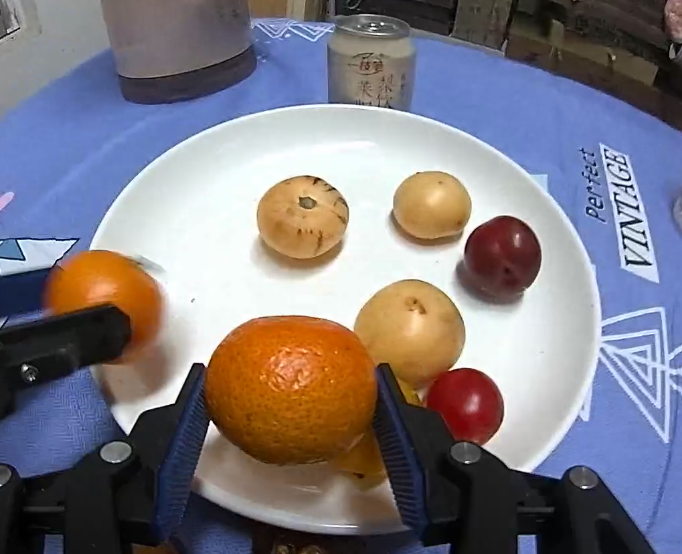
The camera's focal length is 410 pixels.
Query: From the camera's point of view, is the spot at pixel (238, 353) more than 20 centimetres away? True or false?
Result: False
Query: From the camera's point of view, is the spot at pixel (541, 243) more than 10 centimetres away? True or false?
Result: True
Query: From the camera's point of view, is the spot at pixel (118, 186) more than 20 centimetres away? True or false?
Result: True
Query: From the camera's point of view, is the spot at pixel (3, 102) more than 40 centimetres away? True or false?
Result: True
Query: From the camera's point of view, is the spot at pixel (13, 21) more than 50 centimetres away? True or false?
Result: True
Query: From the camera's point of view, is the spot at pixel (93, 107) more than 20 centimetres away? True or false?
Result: True
